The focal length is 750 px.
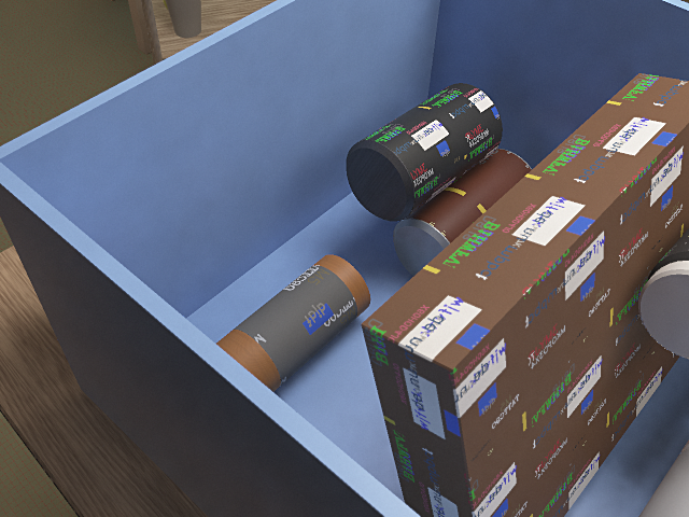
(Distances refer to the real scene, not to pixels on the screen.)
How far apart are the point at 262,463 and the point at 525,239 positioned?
162 millimetres

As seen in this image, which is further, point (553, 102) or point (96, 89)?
point (96, 89)

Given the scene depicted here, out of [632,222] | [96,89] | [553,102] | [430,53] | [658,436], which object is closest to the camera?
[632,222]

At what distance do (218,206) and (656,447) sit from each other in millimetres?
352

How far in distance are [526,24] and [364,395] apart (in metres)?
0.310

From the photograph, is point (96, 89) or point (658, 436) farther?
point (96, 89)

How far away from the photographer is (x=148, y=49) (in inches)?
78.84

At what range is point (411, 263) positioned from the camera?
1.971ft

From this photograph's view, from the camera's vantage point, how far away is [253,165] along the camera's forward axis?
54.5 cm

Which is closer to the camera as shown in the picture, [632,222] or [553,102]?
[632,222]

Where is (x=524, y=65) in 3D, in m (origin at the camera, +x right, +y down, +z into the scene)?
(0.145, -0.155, 0.600)

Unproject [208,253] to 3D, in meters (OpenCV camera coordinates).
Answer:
(-0.102, -0.004, 0.560)

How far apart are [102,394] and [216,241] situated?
138mm

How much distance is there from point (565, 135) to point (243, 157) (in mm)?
267

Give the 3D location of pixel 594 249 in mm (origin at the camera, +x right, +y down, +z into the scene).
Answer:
(125, -5, 372)

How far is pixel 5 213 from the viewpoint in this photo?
39.5 centimetres

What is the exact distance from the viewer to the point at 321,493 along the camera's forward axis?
295 millimetres

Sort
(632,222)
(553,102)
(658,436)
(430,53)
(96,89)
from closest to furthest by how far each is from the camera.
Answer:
(632,222) < (658,436) < (553,102) < (430,53) < (96,89)

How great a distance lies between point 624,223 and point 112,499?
36.1 centimetres

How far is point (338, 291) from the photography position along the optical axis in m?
0.542

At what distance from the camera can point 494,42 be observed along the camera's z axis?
0.607m

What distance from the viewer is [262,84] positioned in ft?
1.654

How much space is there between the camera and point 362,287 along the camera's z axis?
553 millimetres
